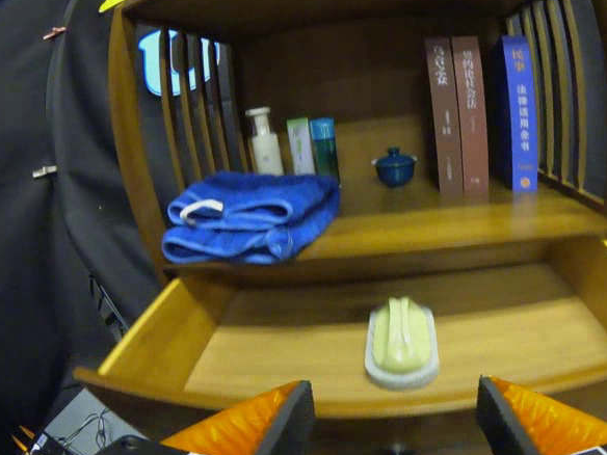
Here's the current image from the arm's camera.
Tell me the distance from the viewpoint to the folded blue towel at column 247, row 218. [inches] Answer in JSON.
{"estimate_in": 14.1}

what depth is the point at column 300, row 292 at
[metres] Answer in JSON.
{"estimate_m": 0.477}

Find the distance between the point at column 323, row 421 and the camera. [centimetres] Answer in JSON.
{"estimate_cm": 16.1}

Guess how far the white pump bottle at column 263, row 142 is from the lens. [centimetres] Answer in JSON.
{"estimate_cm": 53.8}

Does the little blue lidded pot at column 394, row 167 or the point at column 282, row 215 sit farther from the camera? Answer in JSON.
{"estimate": "little blue lidded pot at column 394, row 167"}

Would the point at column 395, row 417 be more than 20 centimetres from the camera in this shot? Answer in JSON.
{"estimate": false}

